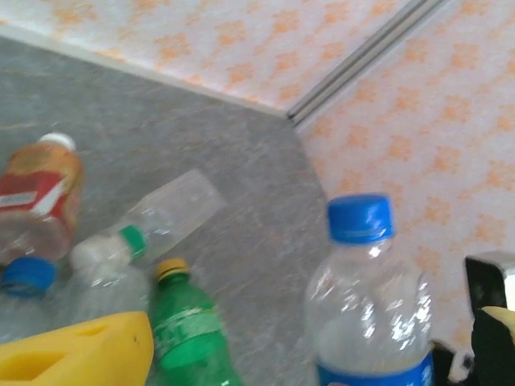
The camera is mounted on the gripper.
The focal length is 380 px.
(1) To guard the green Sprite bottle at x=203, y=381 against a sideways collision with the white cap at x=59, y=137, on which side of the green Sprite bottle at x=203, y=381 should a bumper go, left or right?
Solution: left
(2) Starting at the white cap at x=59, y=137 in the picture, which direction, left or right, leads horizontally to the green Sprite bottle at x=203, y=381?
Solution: right
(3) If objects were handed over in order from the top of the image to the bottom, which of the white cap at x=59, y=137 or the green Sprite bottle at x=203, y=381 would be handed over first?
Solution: the white cap
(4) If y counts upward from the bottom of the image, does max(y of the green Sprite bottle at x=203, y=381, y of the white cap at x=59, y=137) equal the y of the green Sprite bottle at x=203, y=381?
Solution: no
